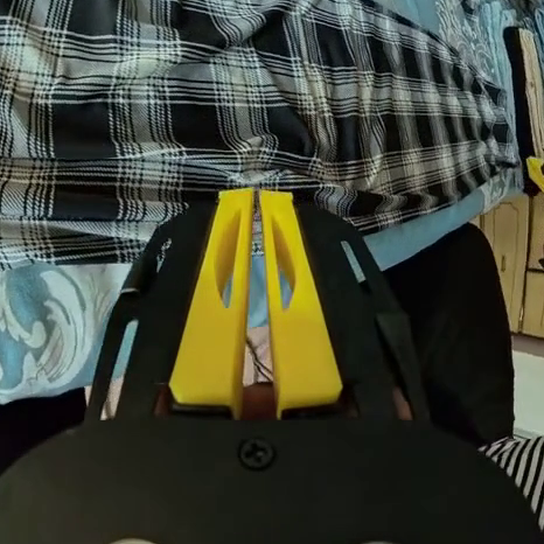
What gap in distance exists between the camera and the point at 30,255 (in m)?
0.170

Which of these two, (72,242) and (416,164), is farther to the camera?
(416,164)

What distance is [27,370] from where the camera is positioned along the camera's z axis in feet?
0.599

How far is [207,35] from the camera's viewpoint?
0.200 meters

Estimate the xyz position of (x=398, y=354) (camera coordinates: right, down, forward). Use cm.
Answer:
(3.0, 2.0, 7.6)

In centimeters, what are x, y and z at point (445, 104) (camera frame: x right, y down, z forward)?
(26.5, -23.7, 40.7)

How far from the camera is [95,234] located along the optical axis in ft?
0.630

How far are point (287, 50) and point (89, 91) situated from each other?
6.91 inches

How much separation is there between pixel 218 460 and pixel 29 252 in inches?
7.33

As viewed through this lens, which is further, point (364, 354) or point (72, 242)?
point (72, 242)

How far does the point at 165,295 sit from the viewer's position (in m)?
0.083

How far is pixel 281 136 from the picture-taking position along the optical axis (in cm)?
25.0

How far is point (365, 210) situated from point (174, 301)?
10.52 inches

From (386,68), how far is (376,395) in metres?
0.383

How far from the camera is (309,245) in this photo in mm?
99

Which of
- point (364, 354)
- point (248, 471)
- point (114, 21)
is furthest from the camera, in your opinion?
point (114, 21)

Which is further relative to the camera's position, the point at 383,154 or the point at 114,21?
the point at 383,154

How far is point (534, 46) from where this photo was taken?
18.75 inches

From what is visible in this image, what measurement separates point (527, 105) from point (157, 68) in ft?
2.598

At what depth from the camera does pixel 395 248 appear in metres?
0.365

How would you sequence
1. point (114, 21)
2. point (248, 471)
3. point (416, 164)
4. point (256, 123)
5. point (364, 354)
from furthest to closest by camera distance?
point (416, 164), point (256, 123), point (114, 21), point (364, 354), point (248, 471)

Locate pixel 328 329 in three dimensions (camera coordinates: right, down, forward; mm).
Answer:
(14, 14, 80)

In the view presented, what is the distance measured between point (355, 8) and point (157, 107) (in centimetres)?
27.0
